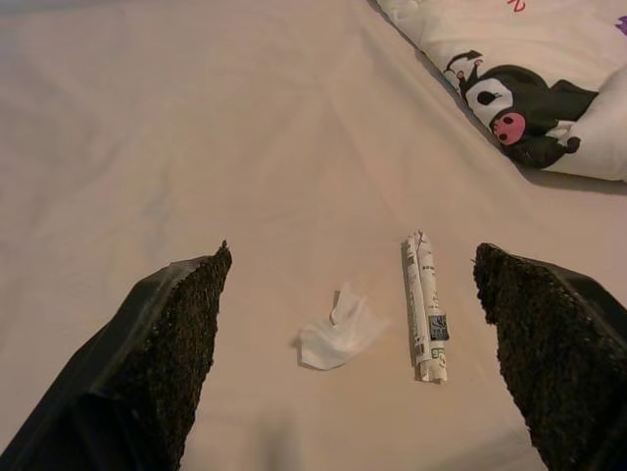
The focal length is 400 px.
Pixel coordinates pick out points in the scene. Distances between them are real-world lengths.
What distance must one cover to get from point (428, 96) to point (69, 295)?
1.667ft

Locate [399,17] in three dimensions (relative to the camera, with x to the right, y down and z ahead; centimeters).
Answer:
(14.1, -35.6, 66.1)

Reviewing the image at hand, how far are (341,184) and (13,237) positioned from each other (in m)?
0.377

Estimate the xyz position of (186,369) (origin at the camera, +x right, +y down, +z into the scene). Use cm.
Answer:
(-2.5, 2.7, 7.8)

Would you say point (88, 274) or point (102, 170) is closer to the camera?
point (88, 274)

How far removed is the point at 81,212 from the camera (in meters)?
0.462

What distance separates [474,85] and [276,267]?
0.353 m

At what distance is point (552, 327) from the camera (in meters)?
0.074

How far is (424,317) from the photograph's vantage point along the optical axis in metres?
0.368

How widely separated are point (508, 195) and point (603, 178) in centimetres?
9.7

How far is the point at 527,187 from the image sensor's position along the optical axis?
45.7cm

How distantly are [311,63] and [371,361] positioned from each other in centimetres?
46.9

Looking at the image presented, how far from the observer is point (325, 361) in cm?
35.4

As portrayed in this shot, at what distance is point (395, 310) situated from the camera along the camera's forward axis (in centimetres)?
38.1

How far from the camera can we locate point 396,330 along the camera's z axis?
1.215 ft

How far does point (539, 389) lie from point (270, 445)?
292 millimetres

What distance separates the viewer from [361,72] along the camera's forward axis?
1.985ft

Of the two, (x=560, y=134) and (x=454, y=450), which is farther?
(x=560, y=134)

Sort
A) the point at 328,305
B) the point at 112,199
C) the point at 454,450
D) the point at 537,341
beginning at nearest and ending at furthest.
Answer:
the point at 537,341 < the point at 454,450 < the point at 328,305 < the point at 112,199

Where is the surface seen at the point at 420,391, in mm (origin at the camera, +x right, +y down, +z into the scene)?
(91, 138, 340)

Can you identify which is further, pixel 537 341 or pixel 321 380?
pixel 321 380

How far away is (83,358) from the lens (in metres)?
0.062

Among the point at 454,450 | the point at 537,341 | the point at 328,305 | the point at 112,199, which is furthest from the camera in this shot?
the point at 112,199
